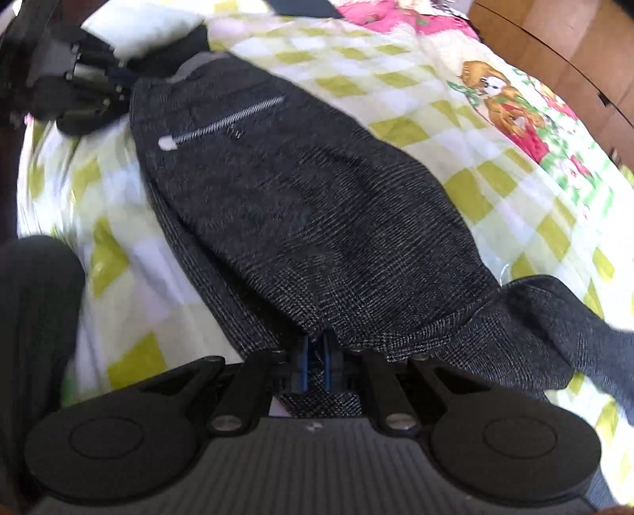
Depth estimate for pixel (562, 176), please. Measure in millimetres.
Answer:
377 mm
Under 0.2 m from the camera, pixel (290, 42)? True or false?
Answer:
false
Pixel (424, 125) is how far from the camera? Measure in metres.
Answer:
0.316 m
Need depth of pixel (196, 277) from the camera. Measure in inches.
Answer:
7.0 in
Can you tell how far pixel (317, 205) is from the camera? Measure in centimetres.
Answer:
20.7 cm
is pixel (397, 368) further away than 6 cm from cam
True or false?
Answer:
true
